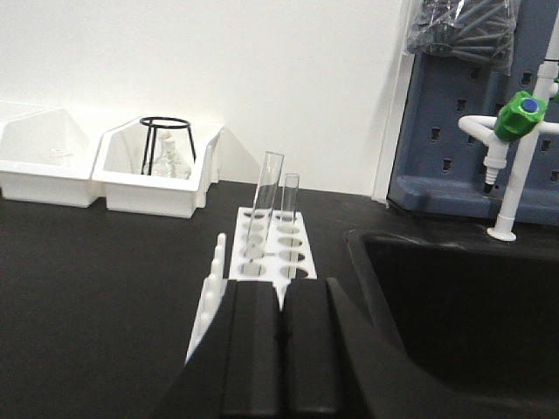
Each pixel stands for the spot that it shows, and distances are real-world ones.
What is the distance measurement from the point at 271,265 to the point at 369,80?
559mm

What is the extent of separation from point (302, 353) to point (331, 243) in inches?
22.04

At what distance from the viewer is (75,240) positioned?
564 millimetres

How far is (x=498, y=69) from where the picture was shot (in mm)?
715

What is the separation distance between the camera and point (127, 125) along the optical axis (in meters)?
0.743

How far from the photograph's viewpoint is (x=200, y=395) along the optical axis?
0.072 m

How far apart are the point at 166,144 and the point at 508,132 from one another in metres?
0.500

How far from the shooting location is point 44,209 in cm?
64.5

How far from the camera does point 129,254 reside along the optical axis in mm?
541

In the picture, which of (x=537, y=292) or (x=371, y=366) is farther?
(x=537, y=292)

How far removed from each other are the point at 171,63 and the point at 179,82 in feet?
0.119

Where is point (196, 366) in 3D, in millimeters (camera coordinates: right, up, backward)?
(-15, -32, -81)

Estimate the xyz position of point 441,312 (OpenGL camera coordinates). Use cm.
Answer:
(26.2, -18.6, -70.0)

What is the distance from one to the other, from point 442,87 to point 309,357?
782 mm

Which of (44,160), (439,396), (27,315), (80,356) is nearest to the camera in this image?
(439,396)

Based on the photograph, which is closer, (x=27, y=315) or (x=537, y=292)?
(x=27, y=315)

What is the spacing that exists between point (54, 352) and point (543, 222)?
776 millimetres

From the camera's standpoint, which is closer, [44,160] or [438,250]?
[438,250]

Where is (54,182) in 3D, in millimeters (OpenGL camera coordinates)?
(-331, 20, -649)

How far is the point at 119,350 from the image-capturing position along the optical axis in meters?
0.380

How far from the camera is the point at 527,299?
0.691 metres

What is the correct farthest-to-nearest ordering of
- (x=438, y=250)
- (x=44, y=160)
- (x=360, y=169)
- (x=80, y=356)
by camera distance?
(x=360, y=169), (x=44, y=160), (x=438, y=250), (x=80, y=356)

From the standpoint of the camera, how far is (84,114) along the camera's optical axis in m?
0.828
